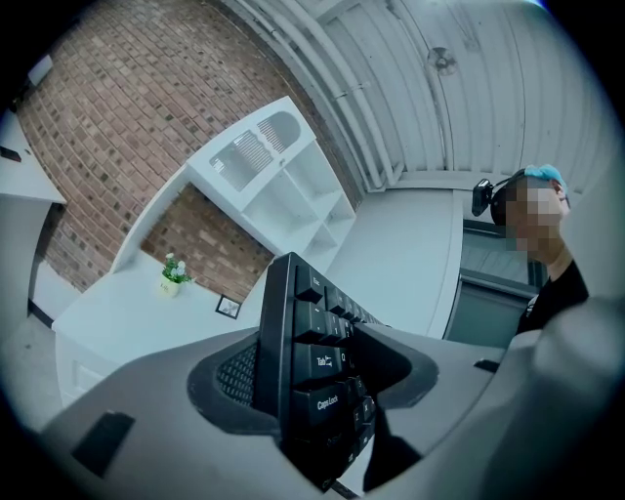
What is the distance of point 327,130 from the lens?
122.7cm

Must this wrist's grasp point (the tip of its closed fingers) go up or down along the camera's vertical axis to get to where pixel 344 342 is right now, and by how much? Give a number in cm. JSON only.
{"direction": "down", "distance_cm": 1.9}

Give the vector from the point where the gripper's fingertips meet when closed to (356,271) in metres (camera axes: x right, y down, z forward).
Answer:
(0.396, 0.150, 1.177)

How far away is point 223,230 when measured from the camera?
820 millimetres

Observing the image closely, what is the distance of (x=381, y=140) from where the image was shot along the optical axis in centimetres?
104.8

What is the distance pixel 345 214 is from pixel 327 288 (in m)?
1.200

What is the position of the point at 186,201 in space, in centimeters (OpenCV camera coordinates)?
(-69.4, -26.4, 64.5)

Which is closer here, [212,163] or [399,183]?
[212,163]

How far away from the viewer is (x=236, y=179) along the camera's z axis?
552 mm

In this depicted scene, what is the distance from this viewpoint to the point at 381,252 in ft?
4.149

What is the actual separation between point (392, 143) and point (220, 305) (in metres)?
2.145

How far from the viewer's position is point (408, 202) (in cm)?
139.5

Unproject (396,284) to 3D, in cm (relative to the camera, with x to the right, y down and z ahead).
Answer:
(65.0, 27.0, 102.3)

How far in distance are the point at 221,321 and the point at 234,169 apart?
0.781 metres

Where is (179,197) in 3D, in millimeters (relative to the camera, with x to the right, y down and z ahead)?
(-722, -282, 615)

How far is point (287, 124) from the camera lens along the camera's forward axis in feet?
2.113

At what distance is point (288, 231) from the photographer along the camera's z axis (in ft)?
3.449

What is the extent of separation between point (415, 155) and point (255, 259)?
75.33 inches

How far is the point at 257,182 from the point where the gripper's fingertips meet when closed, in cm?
66.1

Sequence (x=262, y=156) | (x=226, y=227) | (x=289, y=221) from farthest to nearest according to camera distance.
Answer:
(x=289, y=221), (x=226, y=227), (x=262, y=156)

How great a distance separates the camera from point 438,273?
87.5cm

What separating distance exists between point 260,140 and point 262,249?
0.692 meters

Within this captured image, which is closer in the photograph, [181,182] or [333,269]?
[181,182]

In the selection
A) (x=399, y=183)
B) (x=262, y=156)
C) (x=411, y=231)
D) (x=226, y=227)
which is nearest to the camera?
(x=262, y=156)

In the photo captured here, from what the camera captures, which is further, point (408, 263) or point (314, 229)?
point (408, 263)

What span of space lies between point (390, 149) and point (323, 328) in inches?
77.05

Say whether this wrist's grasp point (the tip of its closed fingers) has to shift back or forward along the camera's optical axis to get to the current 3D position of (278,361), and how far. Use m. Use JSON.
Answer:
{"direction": "back", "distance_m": 0.043}
